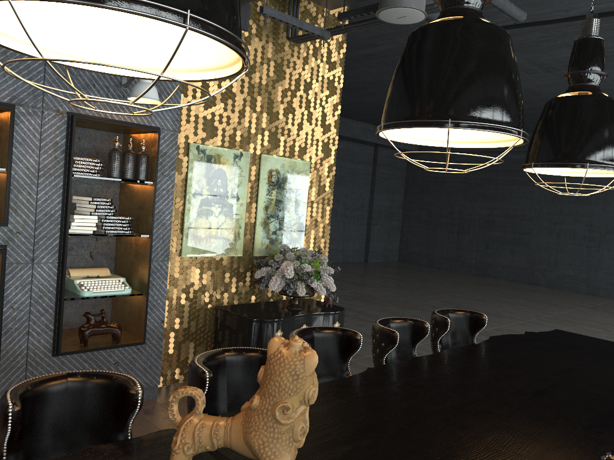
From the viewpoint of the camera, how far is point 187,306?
5125 mm

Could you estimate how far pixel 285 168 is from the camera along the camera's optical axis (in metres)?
5.79

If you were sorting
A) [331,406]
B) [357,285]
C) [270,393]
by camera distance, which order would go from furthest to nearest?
[357,285]
[331,406]
[270,393]

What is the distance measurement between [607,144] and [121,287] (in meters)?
3.66

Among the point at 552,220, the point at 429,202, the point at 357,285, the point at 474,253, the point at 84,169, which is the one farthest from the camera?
the point at 429,202

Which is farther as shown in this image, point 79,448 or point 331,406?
point 331,406

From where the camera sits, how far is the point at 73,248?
4.65m

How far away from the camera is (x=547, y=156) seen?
311cm

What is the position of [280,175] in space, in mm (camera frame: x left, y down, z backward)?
(288, -535, -5745)

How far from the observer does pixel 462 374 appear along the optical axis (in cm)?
311

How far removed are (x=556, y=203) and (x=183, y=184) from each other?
12.8m

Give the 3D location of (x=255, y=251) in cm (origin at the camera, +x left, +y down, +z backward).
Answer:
(54, 29, -561)

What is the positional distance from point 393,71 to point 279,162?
15.9 ft

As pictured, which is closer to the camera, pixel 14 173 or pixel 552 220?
pixel 14 173

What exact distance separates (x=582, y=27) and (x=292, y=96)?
3177 mm

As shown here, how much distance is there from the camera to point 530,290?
13961mm

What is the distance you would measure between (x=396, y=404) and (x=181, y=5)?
6.91 feet

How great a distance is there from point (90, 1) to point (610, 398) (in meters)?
3.14

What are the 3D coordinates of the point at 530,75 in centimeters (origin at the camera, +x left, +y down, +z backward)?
(-386, -257, -917)

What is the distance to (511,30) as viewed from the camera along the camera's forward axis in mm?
7049

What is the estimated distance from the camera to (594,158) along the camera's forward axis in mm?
2980

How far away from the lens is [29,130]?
12.4 ft

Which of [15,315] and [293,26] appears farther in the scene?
[293,26]
